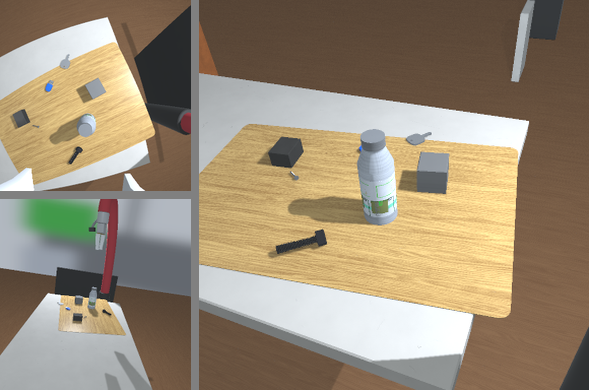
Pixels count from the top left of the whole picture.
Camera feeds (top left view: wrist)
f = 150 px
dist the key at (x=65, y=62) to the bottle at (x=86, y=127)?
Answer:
22.4 cm
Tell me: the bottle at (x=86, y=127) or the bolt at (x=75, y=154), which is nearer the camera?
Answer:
The bottle
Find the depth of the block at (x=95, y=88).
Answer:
40.3 cm
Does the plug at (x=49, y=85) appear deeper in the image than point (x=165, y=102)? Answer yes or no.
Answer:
No
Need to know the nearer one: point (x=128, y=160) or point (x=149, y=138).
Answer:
Point (x=128, y=160)
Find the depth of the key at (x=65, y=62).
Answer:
44.2 cm
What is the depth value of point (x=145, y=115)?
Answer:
44.5 cm
